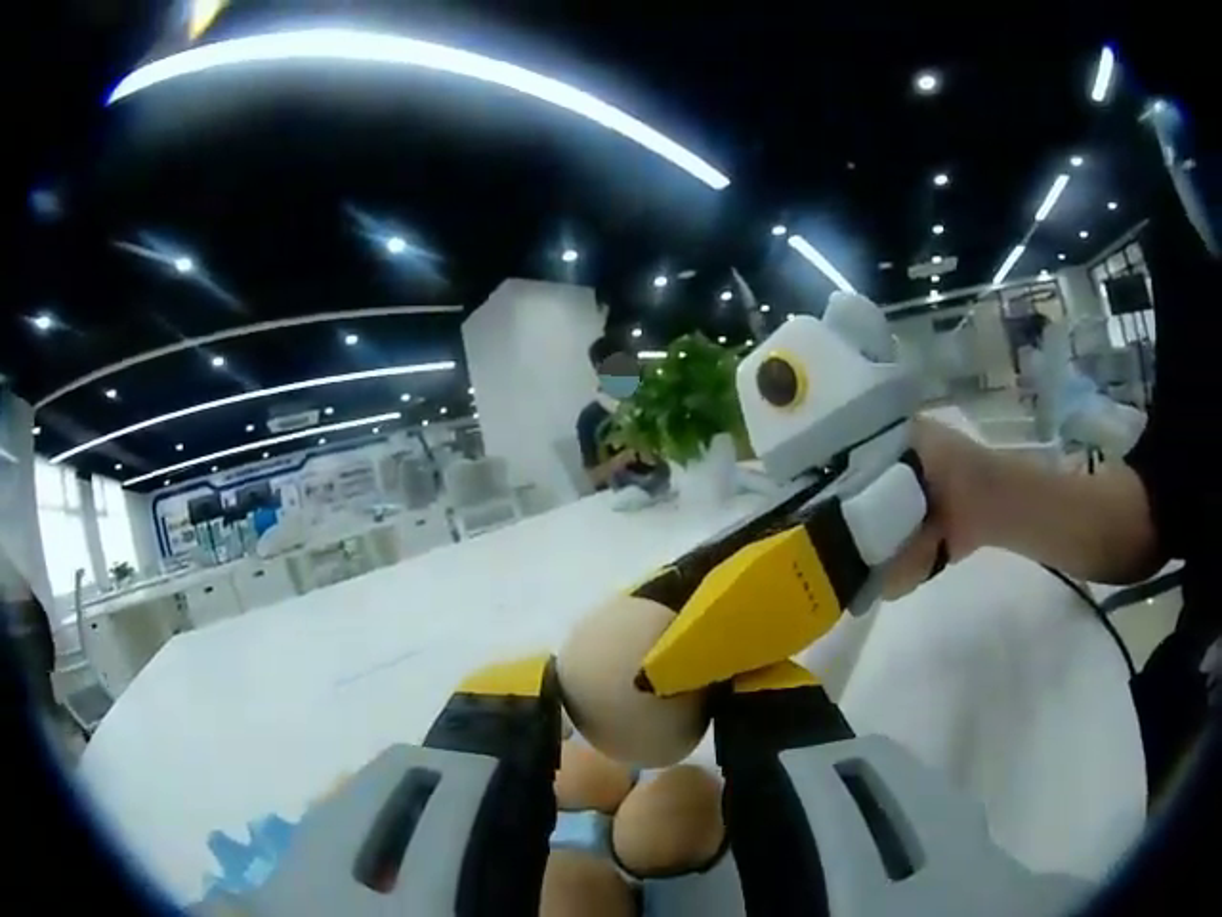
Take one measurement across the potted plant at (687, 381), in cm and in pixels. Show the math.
True span ≈ 27.6 cm
Opposite edges: (672, 466), (697, 332)
Apparent span = sqrt((697 - 672)^2 + (466 - 332)^2) = 136 px
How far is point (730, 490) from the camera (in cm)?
82.1
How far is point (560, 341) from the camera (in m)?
3.58
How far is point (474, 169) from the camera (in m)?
2.14
